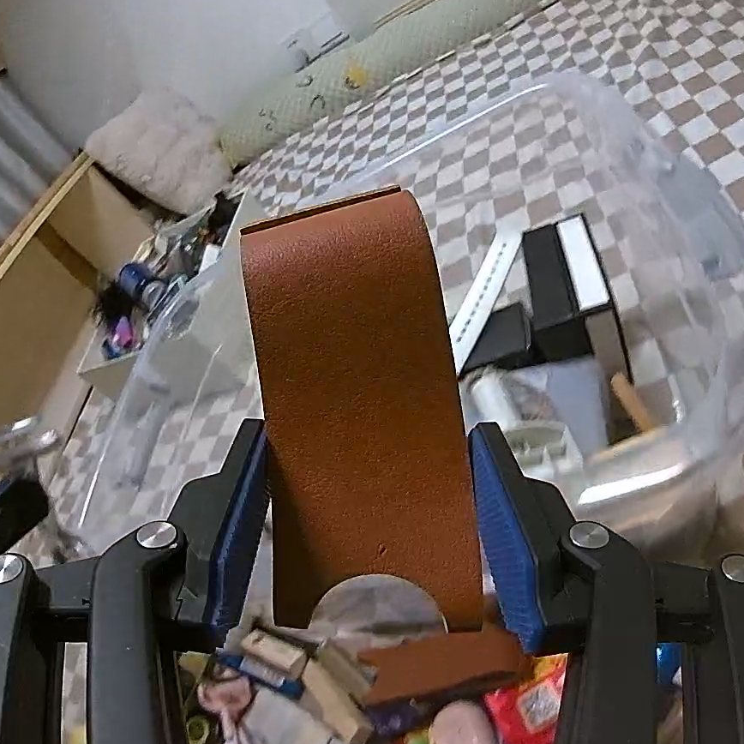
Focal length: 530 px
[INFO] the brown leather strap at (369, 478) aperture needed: 4 cm
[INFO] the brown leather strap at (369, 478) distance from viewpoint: 11 cm
